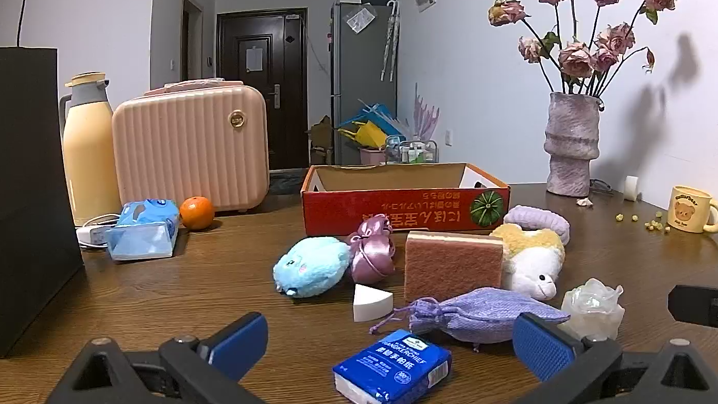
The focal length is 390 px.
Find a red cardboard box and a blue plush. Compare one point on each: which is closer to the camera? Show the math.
Red cardboard box: at (404, 206), depth ≈ 57.2 cm
Blue plush: at (311, 265), depth ≈ 38.5 cm
Compare the depths: 38.5 < 57.2
Closer: blue plush
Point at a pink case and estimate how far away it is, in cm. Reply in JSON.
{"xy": [189, 145], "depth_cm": 60.6}
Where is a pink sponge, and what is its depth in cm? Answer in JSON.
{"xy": [453, 264], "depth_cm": 37.1}
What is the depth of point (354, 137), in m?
2.892
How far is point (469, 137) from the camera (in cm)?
187.6
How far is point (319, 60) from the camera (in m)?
4.499
